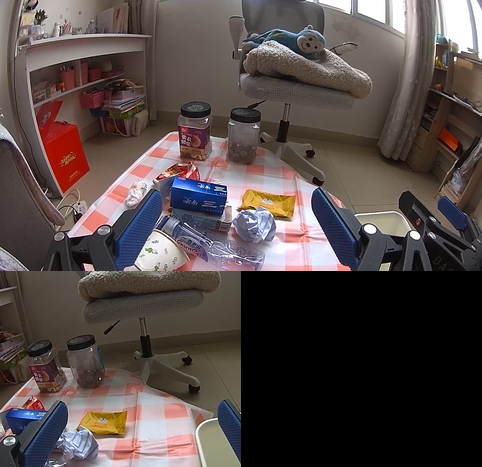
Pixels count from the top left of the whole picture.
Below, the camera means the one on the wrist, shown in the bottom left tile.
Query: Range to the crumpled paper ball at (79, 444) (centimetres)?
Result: about 34.9 cm
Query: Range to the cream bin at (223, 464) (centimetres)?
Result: about 42.6 cm
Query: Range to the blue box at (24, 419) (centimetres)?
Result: about 35.3 cm
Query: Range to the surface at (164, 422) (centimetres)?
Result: about 41.1 cm
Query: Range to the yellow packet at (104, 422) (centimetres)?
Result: about 44.7 cm
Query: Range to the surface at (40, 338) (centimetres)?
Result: about 154.6 cm
